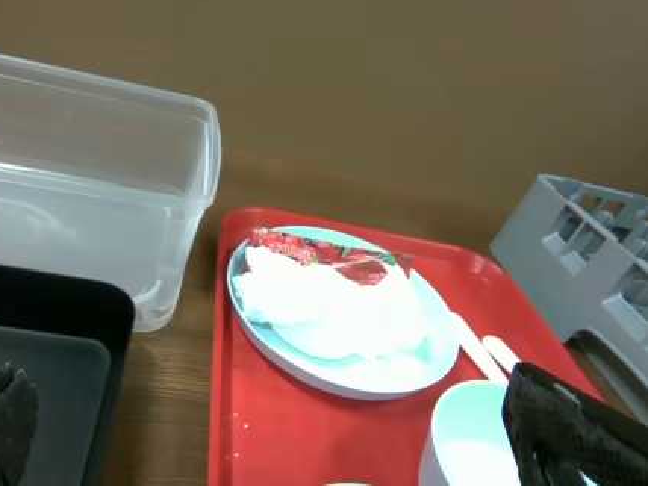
Distance between end-effector fingertips and the plate @ x=382, y=379?
1: 75.5 centimeters
2: 26.9 centimeters
3: 45.1 centimeters
-> 2
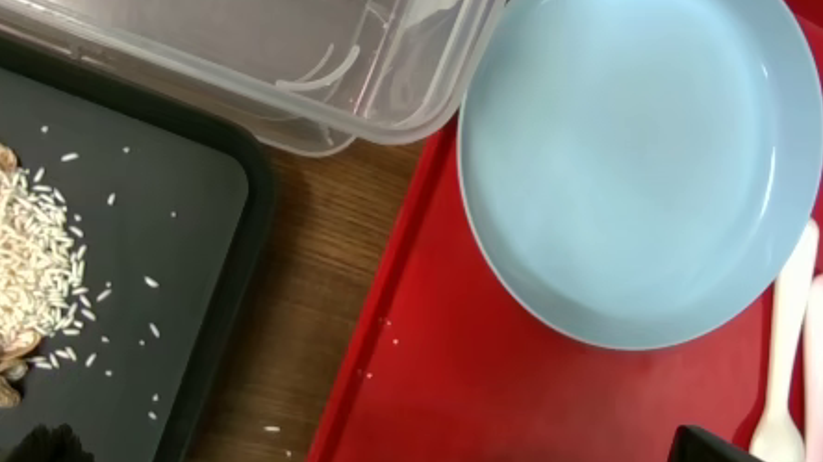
Distance between end-effector fingertips and the black tray @ x=195, y=171?
1: 18.3 centimeters
2: 4.0 centimeters
3: 8.5 centimeters
4: 39.3 centimeters
-> 1
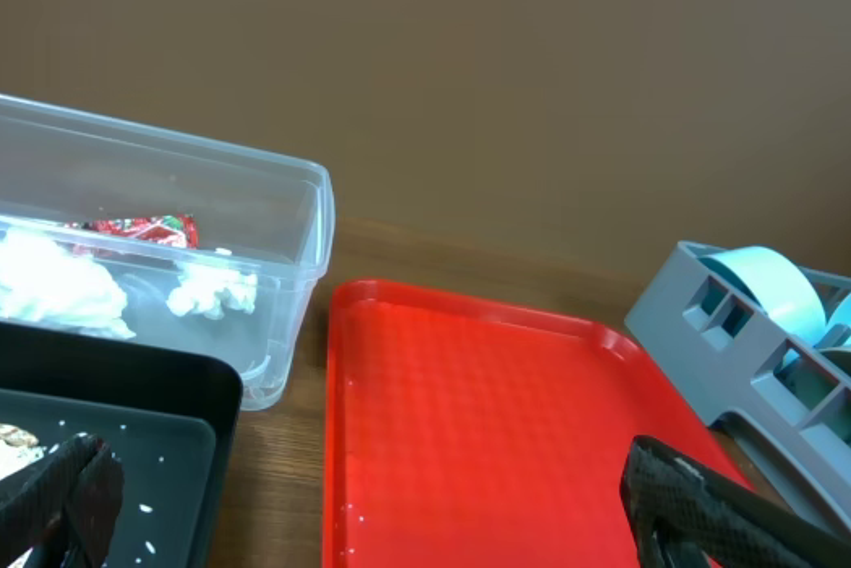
Distance between end-effector fingertips and the black tray @ x=52, y=378?
1: 91.8 centimeters
2: 49.6 centimeters
3: 14.5 centimeters
4: 26.8 centimeters
-> 4
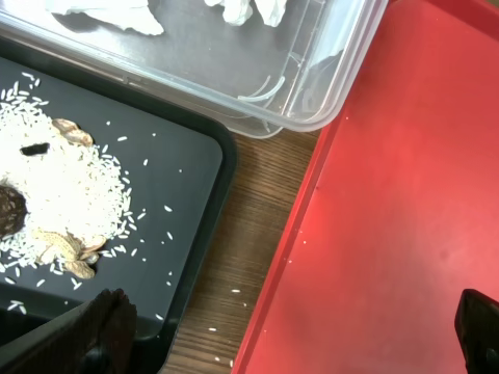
Distance between end-effector fingertips and the black tray @ x=192, y=145?
1: 18.3 centimeters
2: 39.5 centimeters
-> 1
